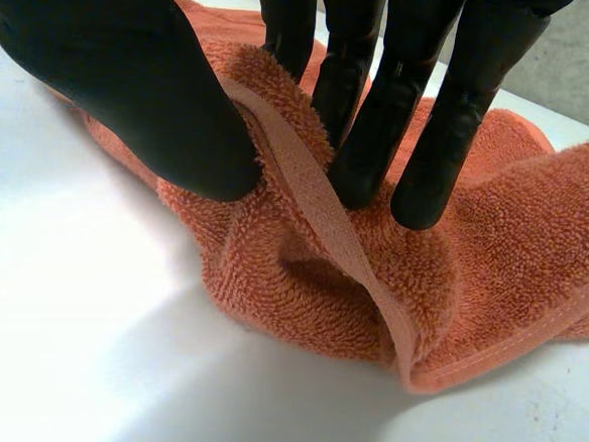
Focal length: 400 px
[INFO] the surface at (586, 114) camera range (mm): 557
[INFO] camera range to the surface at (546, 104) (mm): 583
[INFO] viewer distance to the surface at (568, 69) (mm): 553
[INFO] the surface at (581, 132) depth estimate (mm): 538
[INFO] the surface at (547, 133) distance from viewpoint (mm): 513
